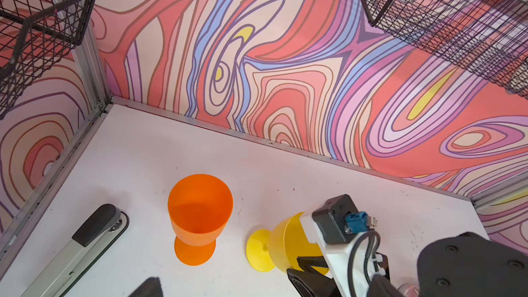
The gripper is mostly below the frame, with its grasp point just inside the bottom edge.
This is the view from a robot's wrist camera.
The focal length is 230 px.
After going 50cm forward, am I still short of the stapler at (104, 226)? Yes or no?
No
With respect to the gripper, is the stapler located on the left or on the right?
Left
